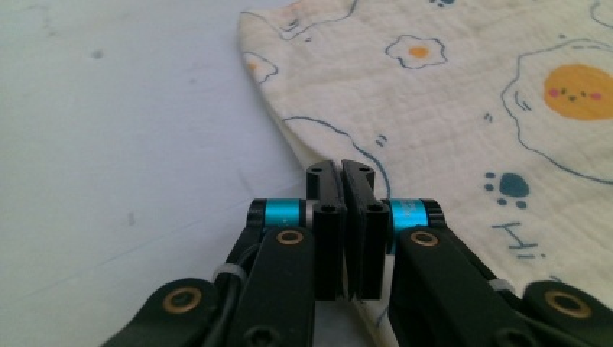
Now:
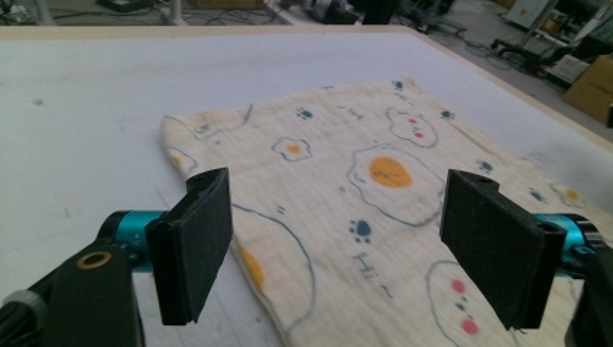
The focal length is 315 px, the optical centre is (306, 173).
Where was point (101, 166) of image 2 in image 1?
[171, 141]
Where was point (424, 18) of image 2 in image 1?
out of view
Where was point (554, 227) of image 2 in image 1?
on the gripper
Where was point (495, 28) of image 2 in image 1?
out of view
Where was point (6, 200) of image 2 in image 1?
[68, 198]
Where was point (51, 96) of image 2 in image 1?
[112, 43]
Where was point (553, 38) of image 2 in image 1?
out of view
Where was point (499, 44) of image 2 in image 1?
out of view
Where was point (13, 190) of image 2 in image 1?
[75, 183]
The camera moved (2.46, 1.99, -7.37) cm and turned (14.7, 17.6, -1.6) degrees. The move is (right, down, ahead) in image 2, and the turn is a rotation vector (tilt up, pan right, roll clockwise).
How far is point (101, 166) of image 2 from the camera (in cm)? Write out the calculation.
In image 1: (171, 141)
Lens distortion: small
Corrected for the turn = (171, 141) rotated by (-14.7, -17.6, 1.6) degrees = (32, 219)
Shift in x = 32 - 101 = -69 px
Pixels from centre = 32 - 306 = -274 px
Depth = (focal length * move right - pixels from centre * move ahead) / shift = (315 * 2.46 - (-274) * (-7.37)) / (-69) = (774.9 - 2019.38) / (-69) = -1244.48 / (-69) = 18.0 cm
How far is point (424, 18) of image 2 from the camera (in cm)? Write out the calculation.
In image 1: out of view, so can't triangulate
Estimated depth: about 313.7 cm
